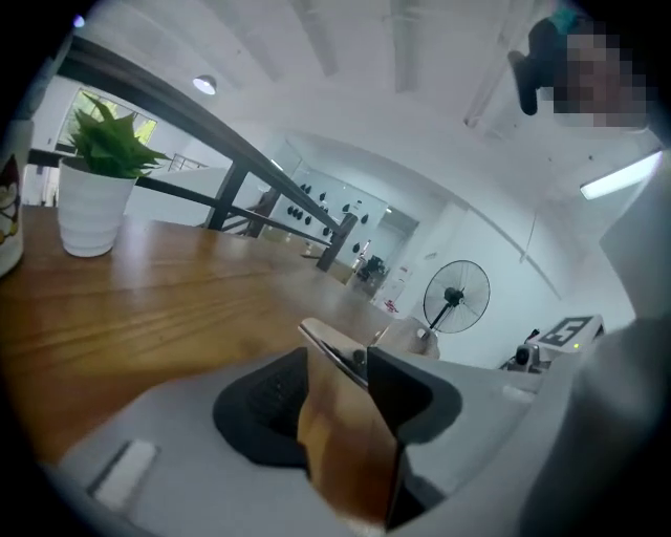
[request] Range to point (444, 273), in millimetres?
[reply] 1445 millimetres
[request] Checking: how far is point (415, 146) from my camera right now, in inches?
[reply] 64.6 inches
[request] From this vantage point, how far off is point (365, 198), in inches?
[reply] 145.1 inches
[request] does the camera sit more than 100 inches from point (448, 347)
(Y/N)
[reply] N
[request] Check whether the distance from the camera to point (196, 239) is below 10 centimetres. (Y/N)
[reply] N
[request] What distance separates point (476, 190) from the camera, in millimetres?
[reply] 1481 millimetres
